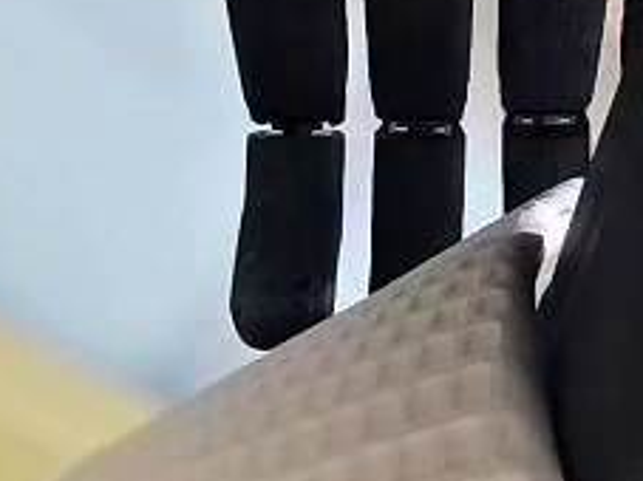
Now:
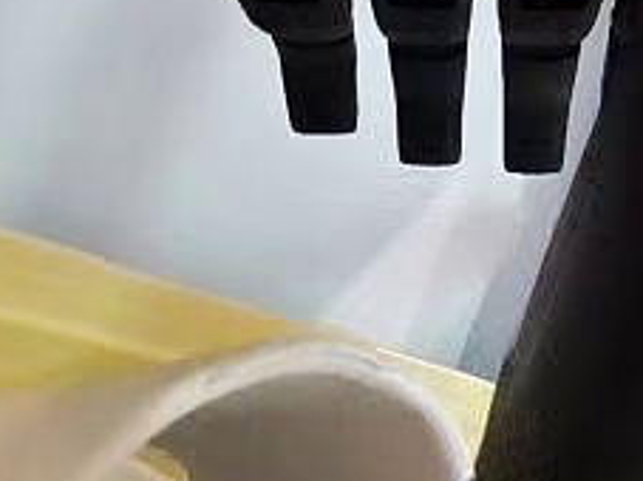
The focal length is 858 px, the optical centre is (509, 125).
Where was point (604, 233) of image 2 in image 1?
on the gripper
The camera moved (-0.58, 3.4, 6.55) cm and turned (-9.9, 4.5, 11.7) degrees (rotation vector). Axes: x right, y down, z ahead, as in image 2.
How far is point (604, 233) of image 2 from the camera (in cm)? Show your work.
Match in image 1: it moves with the camera, so can't triangulate
Depth: about 6.5 cm
